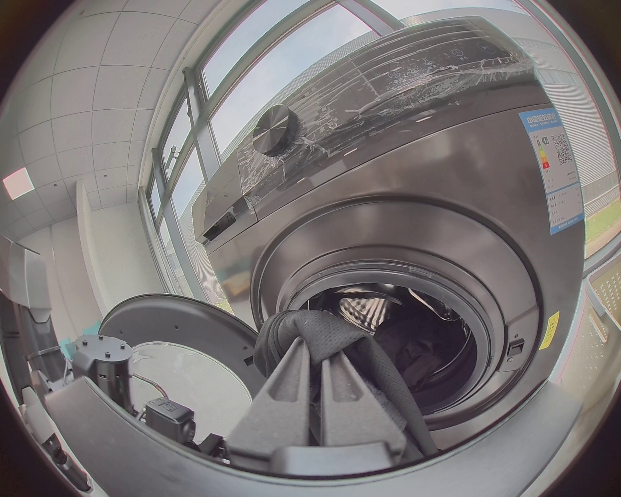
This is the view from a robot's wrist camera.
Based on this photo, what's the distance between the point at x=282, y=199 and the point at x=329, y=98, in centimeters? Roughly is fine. About 12 centimeters.
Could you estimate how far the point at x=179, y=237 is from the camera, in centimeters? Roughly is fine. Around 202 centimeters.
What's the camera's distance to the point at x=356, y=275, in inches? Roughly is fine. Looks like 7 inches.
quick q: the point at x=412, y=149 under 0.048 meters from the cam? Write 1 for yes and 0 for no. 0
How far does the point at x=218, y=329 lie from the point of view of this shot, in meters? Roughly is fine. Roughly 0.25 meters.
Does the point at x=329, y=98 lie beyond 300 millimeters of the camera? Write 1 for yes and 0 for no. 0
